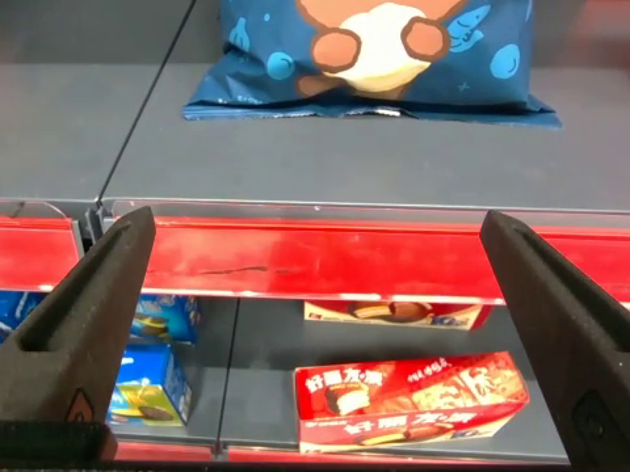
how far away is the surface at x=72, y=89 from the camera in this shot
I'd say 27.3 centimeters.
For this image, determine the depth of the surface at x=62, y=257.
I'd say 21.3 centimeters.
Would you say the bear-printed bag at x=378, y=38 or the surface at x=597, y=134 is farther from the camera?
That's the surface at x=597, y=134.
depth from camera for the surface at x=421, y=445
Depth: 52.6 centimeters.
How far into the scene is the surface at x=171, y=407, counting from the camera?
It's 48.2 centimeters away.
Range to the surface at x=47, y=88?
That's 27.4 centimeters.
